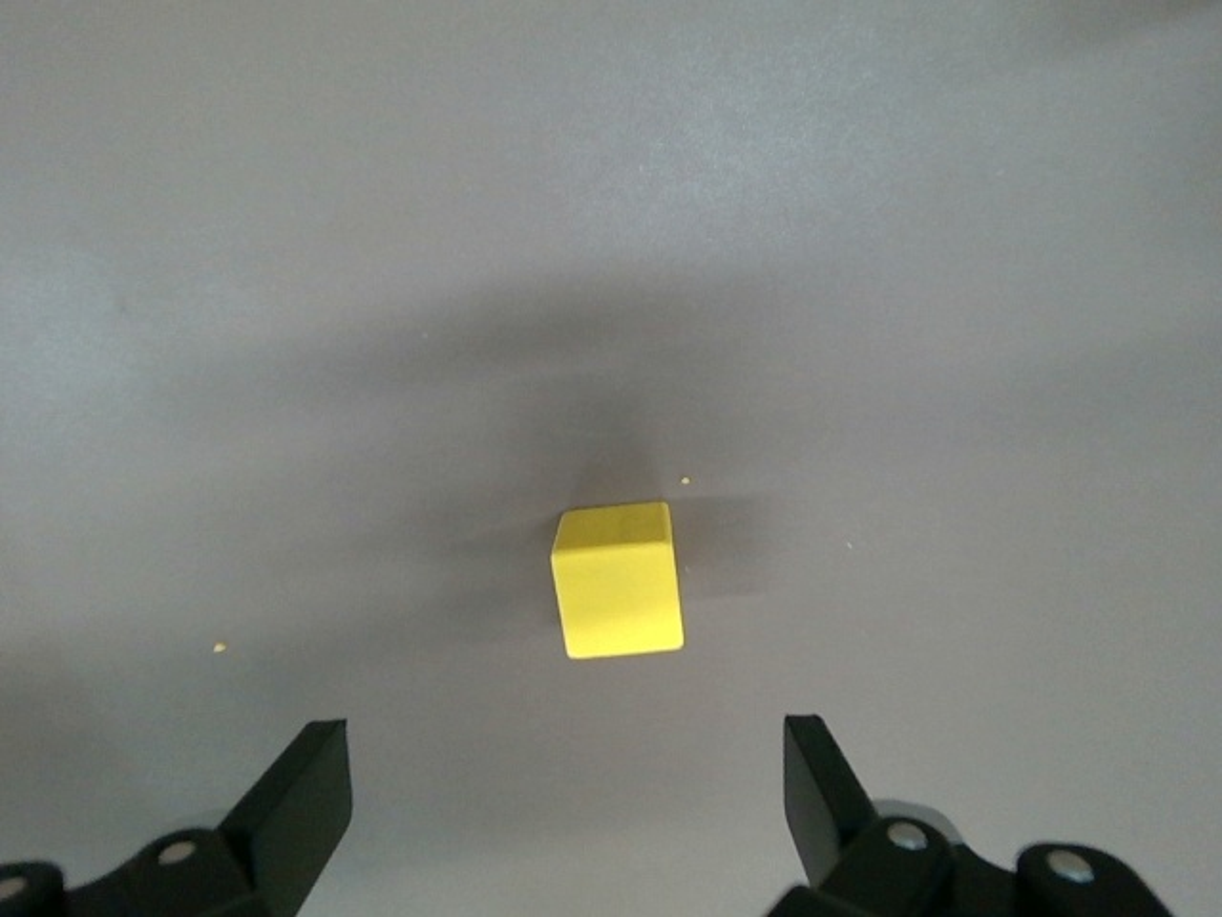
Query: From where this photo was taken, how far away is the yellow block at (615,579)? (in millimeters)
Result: 305 mm.
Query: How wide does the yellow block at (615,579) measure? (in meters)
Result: 0.05 m.
